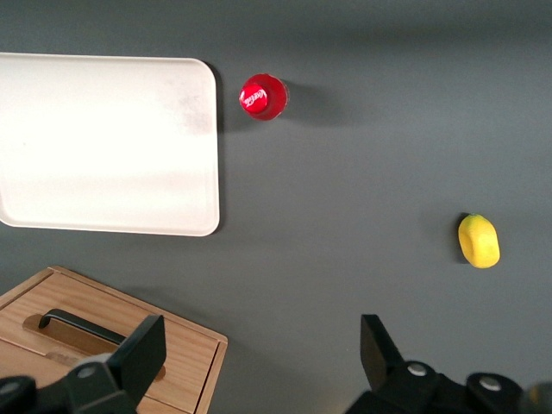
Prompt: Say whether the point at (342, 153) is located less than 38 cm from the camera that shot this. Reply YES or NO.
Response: NO

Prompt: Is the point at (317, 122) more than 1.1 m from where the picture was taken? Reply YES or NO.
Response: NO

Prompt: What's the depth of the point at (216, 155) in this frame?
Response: 49.5 cm

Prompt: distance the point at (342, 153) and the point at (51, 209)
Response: 47.3 cm

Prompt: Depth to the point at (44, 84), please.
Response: 47.5 cm

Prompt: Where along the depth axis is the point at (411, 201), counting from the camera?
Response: 50.6 cm

